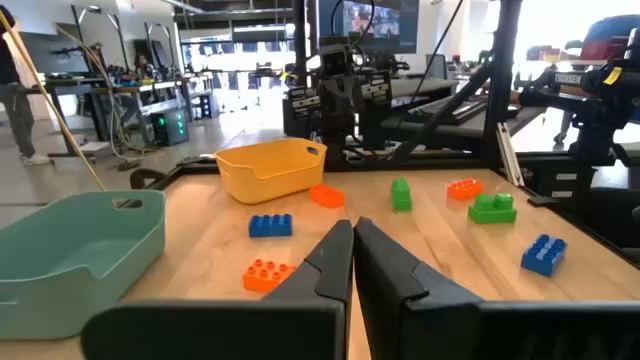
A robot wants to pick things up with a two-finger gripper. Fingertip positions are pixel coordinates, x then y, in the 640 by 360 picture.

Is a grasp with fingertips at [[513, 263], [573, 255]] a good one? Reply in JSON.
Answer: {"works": true}

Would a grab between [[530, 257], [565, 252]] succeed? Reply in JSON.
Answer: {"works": false, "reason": "finger_hits_object"}

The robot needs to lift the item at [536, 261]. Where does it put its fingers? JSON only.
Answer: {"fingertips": [[522, 250], [570, 268]]}

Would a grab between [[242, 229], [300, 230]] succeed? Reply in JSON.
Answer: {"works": true}

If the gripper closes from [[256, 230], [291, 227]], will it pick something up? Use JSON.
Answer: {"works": false, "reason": "too_narrow"}

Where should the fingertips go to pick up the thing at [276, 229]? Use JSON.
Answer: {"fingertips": [[241, 234], [299, 224]]}

